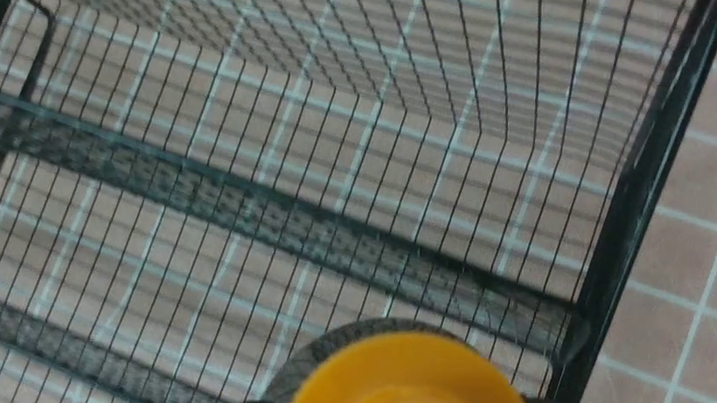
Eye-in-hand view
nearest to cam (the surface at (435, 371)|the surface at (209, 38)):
The surface at (435, 371).
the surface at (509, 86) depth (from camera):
0.43 m.
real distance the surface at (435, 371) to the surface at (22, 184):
0.44 m.
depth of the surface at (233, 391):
0.42 m.
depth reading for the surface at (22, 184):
0.48 m.
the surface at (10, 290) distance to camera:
0.46 m.
